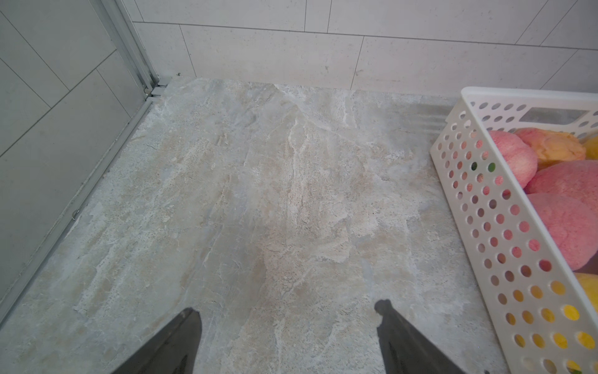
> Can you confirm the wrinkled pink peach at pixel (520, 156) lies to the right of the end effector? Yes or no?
Yes.
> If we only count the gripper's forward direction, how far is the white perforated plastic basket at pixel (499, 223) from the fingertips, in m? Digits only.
0.10
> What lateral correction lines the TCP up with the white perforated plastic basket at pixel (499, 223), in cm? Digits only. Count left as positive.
-19
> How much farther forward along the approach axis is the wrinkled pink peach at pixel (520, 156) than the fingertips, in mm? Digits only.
140
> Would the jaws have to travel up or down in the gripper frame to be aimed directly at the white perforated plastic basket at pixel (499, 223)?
down
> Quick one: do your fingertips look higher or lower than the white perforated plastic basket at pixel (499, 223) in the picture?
Lower.
